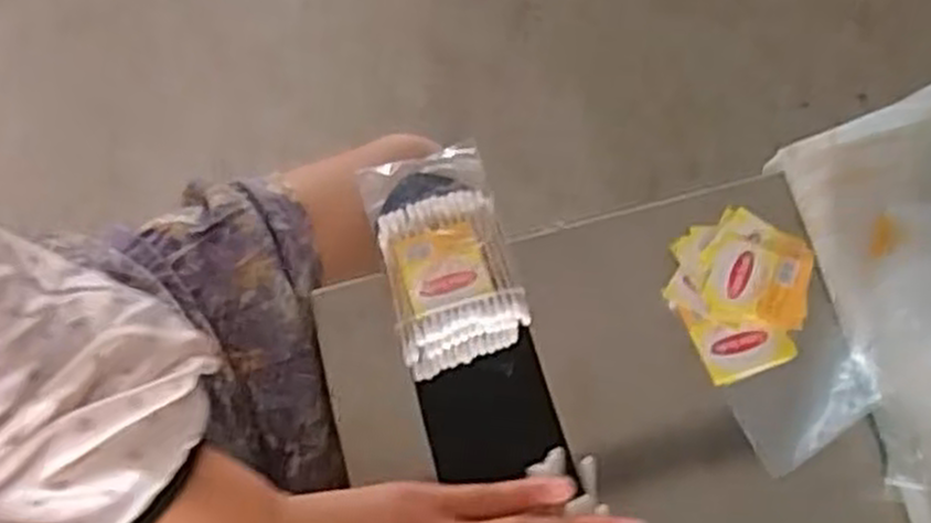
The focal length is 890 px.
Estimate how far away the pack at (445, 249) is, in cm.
44.3
